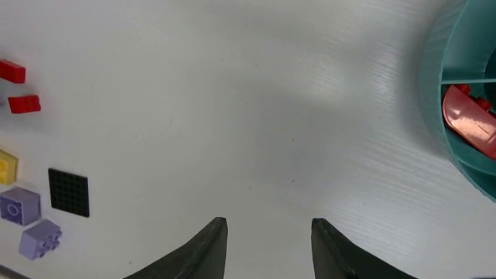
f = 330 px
TCP approach offset of the red lego brick at (21, 105): 7.1 inches
claw tip to the lavender brick at (39, 240) distance: 13.0 inches
hand lateral shift for the red lego brick at (21, 105): left 9.4 inches
